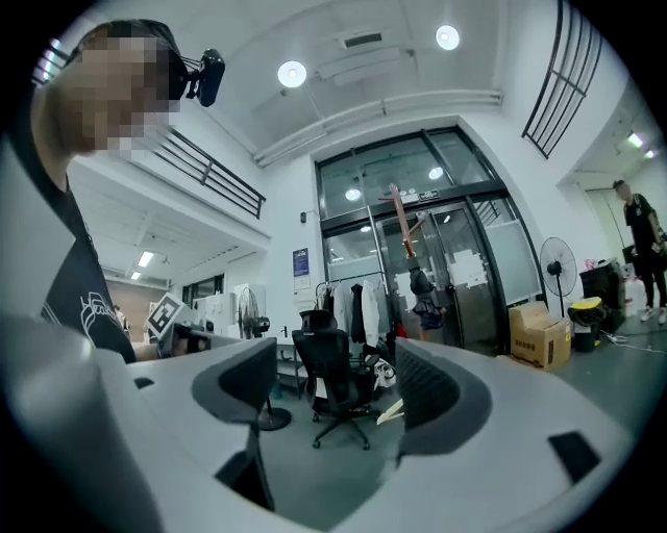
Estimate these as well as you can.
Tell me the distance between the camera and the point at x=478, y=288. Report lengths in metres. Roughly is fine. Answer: 1.7 m
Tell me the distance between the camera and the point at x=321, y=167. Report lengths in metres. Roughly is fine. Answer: 3.3 m
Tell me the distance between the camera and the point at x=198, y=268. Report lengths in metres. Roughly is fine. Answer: 3.5 m
